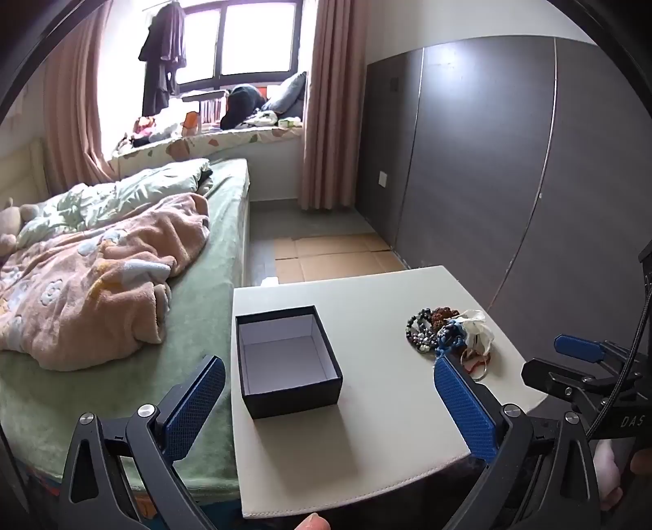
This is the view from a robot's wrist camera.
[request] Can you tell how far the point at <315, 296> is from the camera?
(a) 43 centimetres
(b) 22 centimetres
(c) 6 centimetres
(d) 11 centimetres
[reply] (a) 43 centimetres
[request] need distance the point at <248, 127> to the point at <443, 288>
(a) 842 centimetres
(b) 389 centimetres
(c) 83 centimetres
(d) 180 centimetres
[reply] (d) 180 centimetres
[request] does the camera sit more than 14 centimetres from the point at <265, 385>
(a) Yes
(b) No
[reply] (a) Yes
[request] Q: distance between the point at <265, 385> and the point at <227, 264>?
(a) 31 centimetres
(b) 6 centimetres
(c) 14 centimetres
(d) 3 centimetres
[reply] (a) 31 centimetres
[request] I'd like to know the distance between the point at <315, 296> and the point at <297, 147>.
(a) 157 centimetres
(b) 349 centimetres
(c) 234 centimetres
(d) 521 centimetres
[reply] (a) 157 centimetres
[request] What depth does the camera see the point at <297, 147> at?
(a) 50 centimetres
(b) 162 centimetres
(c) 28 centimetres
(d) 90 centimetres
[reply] (b) 162 centimetres
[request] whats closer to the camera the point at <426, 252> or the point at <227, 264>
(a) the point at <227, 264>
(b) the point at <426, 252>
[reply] (a) the point at <227, 264>
